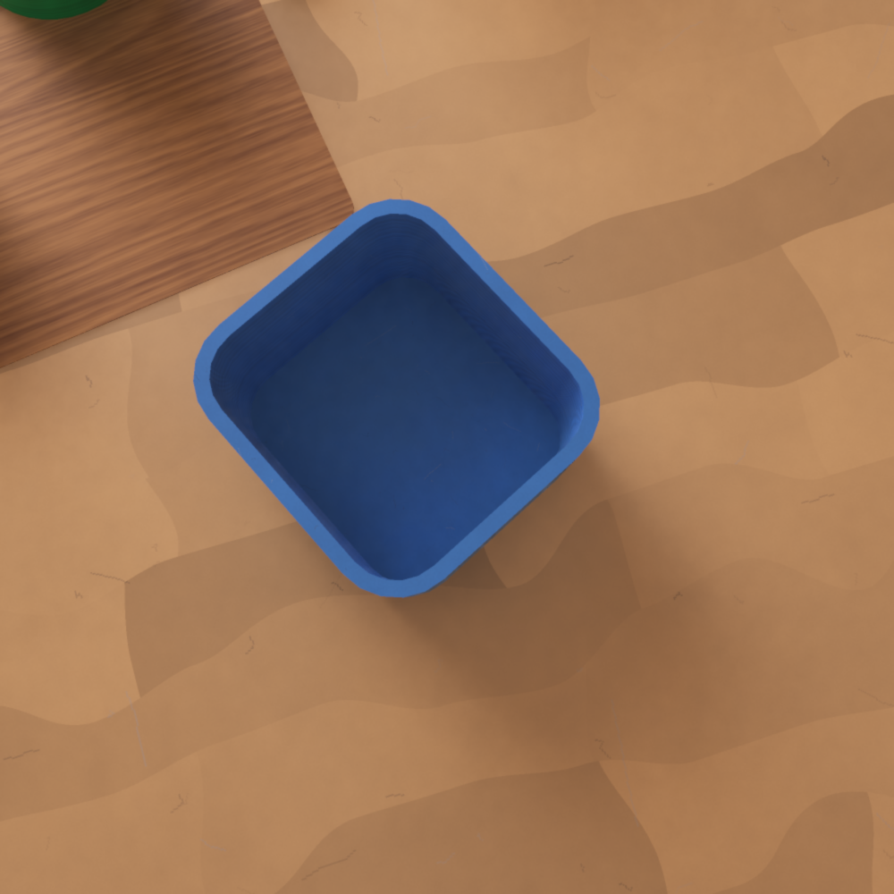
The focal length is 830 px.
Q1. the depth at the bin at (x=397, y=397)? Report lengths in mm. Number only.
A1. 398

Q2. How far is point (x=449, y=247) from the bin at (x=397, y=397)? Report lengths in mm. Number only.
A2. 86

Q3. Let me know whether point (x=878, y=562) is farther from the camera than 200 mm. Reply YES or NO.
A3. YES

